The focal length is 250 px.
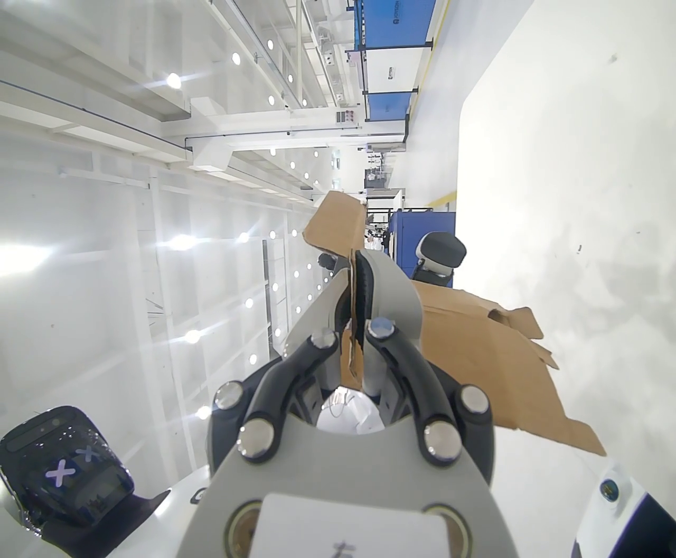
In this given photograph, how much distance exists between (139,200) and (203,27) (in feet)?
9.418

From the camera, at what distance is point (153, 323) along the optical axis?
334.5 centimetres

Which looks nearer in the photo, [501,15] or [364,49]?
[501,15]

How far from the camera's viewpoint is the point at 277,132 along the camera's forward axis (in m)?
4.032

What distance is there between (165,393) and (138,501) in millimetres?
4030

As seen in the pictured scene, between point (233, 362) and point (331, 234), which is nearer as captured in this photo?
point (331, 234)

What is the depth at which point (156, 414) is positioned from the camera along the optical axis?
3.226 metres

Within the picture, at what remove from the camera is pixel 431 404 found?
6.3 cm

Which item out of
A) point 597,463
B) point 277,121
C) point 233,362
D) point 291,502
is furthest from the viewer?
point 233,362

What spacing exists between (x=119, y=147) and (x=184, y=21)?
210.7cm

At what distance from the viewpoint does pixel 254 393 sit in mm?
75

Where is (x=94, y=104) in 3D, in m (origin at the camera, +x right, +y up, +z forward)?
(-2.962, 1.871, 2.663)

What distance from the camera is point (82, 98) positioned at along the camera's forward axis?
2.525 metres

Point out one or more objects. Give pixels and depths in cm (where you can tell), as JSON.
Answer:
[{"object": "carton", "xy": [476, 360]}, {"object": "table", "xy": [553, 159], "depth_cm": 35.1}]

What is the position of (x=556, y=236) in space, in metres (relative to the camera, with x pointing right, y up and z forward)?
(0.293, 0.038, 0.345)

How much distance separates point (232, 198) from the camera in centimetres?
496.6

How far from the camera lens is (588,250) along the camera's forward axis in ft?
0.955

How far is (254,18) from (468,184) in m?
5.578
